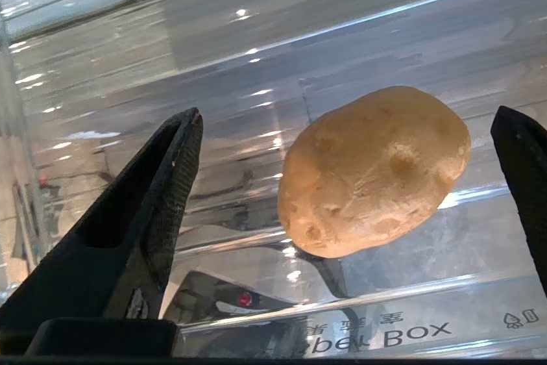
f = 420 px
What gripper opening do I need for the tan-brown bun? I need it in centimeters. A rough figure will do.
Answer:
5
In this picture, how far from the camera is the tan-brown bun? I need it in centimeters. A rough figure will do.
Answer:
15
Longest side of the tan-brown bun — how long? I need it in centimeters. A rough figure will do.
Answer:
8
